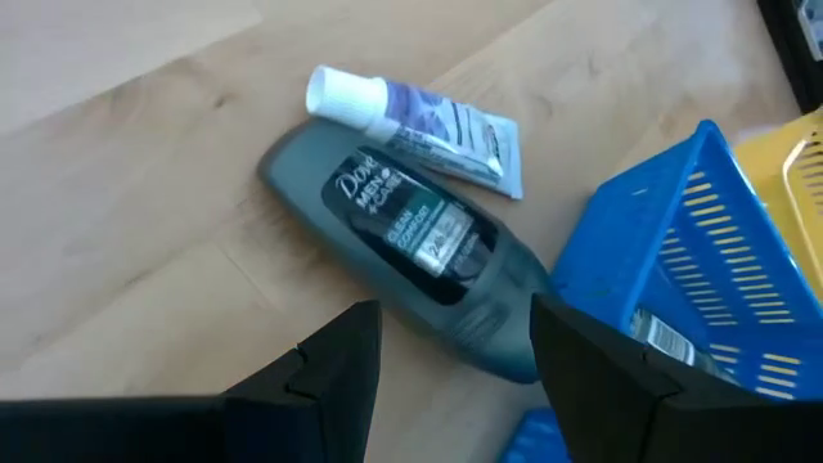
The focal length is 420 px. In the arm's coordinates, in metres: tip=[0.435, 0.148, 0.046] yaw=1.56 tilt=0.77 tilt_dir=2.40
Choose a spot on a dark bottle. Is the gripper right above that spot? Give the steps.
Dark bottle: pixel (412, 263)
Where the gripper would land: (428, 308)
Error right in the image ≈ -0.006 m
Error up in the image ≈ 0.013 m
Image right, in the arm's axes = (cos(yaw), sin(yaw)) = (cos(1.56), sin(1.56)) = (0.011, 1.000)
Image up, in the arm's axes = (-sin(yaw), cos(yaw)) = (-1.000, 0.011)
Move = error right × image right + error up × image up = -0.006 × (0.011, 1.000) + 0.013 × (-1.000, 0.011) = (-0.013, -0.006) m
Target = tip + move = (0.435, 0.148) + (-0.013, -0.006) = (0.422, 0.142) m
Length of the move = √((-0.013)² + (-0.006)²) = 0.014 m
Lined up (within 0.02 m)? 0.014 < 0.02, so yes
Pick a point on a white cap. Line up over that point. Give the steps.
White cap: pixel (345, 97)
Where the gripper would land: (428, 308)
Error right in the image ≈ -0.023 m
Error up in the image ≈ 0.065 m
Image right, in the arm's axes = (cos(yaw), sin(yaw)) = (cos(1.56), sin(1.56)) = (0.011, 1.000)
Image up, in the arm's axes = (-sin(yaw), cos(yaw)) = (-1.000, 0.011)
Move = error right × image right + error up × image up = -0.023 × (0.011, 1.000) + 0.065 × (-1.000, 0.011) = (-0.065, -0.022) m
Target = tip + move = (0.435, 0.148) + (-0.065, -0.022) = (0.370, 0.126) m
Length of the move = √((-0.065)² + (-0.022)²) = 0.069 m
Already lined up (within 0.02 m)? 0.069 ≥ 0.02, so no
